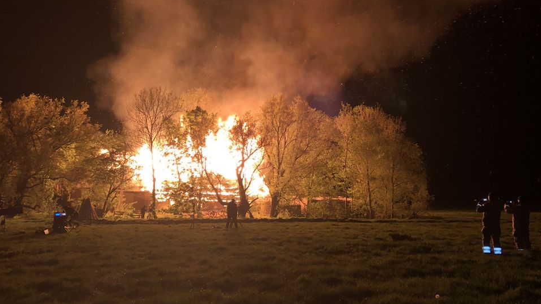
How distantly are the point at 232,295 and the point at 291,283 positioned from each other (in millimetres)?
1727

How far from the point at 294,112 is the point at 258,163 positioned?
7.68 m

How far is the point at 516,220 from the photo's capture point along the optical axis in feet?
46.7

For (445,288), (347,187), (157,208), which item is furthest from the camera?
(157,208)

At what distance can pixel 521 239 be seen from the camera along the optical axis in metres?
14.3

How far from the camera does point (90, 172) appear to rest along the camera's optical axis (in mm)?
38017

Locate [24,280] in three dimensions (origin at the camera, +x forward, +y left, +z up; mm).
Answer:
(9646, 6342, -3318)

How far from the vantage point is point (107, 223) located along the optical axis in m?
28.9

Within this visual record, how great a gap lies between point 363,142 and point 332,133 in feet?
18.1

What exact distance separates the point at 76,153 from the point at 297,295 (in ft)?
126

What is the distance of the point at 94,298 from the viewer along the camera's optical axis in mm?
8094

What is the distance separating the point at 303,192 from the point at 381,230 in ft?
62.8

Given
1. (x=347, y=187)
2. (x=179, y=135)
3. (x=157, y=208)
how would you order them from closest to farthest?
(x=179, y=135) → (x=347, y=187) → (x=157, y=208)

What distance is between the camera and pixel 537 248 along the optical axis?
1497 cm

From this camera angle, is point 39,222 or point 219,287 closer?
point 219,287

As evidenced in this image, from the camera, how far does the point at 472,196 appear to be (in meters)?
74.0

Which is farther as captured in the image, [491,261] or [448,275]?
[491,261]

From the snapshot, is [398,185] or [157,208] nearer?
[398,185]

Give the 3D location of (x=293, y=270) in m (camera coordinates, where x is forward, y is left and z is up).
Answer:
(10.71, -0.68, -3.51)

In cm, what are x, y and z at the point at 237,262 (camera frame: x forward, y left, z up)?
(1199, 107, -364)

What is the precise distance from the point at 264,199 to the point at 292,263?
111 feet

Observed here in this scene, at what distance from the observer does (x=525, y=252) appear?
13773 millimetres

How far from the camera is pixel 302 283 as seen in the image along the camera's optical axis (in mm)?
9167
